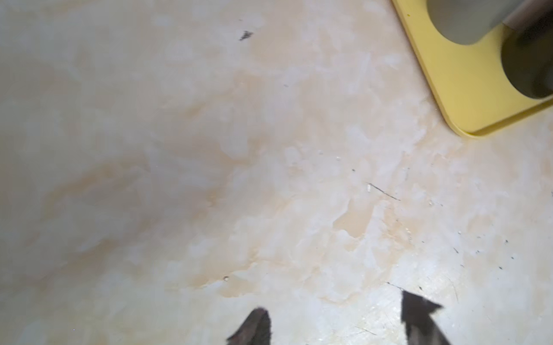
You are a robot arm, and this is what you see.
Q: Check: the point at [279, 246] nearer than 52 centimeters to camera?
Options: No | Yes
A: Yes
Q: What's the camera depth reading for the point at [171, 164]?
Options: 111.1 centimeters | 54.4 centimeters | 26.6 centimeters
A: 26.6 centimeters
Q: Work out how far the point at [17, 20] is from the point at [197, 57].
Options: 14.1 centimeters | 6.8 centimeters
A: 14.1 centimeters
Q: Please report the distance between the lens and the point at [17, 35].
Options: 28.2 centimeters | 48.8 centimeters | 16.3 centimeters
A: 28.2 centimeters
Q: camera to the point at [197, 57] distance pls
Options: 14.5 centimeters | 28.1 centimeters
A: 28.1 centimeters
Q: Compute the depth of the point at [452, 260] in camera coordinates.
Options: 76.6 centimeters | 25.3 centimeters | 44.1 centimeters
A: 25.3 centimeters
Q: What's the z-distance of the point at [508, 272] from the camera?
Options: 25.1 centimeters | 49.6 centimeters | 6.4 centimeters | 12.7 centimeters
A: 25.1 centimeters
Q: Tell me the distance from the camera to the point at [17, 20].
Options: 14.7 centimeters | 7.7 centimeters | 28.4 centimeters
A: 28.4 centimeters
